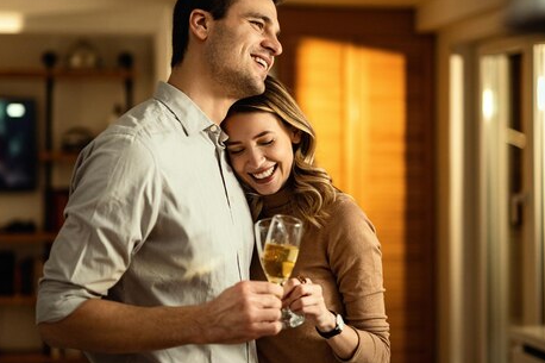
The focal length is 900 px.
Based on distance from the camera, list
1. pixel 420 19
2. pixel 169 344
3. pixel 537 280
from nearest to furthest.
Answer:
pixel 169 344, pixel 537 280, pixel 420 19

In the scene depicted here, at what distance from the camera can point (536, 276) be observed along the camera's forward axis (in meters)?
4.77

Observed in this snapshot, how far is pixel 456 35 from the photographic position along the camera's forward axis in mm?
5446

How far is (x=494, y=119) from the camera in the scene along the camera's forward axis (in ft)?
17.5

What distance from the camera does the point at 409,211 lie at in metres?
5.82

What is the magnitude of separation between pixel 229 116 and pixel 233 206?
0.27m

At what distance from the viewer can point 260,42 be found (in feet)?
6.53

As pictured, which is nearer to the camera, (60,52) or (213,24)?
(213,24)

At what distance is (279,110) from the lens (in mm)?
2144

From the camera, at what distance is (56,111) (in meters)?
6.34

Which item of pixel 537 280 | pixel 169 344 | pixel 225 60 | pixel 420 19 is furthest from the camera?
pixel 420 19

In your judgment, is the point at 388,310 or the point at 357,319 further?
the point at 388,310

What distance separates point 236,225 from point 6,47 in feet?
15.8

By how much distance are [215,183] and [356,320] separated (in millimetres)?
472

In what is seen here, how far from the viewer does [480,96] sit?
17.8ft

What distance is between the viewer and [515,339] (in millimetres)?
4024

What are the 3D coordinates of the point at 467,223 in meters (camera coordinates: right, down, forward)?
(1.20, 0.26, 5.54)

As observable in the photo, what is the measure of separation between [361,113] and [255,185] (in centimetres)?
369

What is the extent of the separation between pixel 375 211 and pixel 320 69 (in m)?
0.96

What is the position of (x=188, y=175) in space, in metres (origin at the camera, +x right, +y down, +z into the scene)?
(-0.17, -0.01, 1.81)

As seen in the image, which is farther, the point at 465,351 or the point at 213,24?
the point at 465,351

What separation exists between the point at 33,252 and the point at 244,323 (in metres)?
5.03

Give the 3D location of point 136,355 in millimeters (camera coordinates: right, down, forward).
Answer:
(-265, 338, 1770)
